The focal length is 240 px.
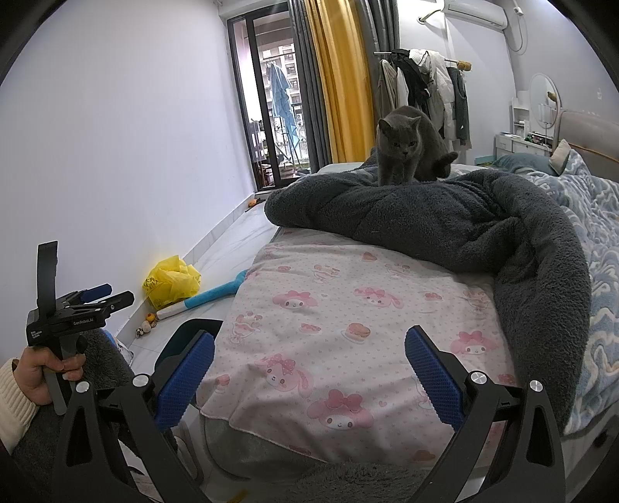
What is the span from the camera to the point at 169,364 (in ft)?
0.253

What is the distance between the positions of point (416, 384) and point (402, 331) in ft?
0.274

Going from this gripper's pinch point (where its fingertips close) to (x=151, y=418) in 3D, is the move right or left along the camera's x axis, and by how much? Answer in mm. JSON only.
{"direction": "left", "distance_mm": 48}

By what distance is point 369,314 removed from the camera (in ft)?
1.072

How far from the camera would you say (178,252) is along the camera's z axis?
1355 millimetres

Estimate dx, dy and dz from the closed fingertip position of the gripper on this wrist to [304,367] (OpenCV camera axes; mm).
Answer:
(-7, 89, 132)

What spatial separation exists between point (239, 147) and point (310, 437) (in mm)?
2458

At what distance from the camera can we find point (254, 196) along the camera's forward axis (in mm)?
2467

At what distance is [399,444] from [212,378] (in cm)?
24.3

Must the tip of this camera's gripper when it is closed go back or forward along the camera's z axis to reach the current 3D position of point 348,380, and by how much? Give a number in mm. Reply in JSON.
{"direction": "forward", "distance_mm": 109}

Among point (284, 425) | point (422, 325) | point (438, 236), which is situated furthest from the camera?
point (438, 236)

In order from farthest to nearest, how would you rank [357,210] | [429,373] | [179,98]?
[179,98], [357,210], [429,373]

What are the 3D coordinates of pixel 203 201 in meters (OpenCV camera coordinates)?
(-0.794, -0.448, 1.618)

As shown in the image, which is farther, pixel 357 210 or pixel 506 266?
pixel 357 210

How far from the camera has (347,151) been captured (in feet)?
6.337

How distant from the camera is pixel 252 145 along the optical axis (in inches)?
91.52

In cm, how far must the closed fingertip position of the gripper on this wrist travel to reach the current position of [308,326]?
18.7

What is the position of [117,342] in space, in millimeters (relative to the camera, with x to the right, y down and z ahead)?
(-856, 362, 752)

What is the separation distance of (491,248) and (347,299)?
27.2 centimetres

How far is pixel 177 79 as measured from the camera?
1119 mm

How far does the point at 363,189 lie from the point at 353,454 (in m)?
0.514

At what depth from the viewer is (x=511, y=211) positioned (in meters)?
0.316

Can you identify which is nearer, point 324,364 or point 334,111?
point 324,364

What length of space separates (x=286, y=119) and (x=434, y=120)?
203.3 centimetres

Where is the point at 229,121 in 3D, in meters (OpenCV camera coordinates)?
(-0.769, -1.349, 1.924)

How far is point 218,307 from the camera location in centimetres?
107.7
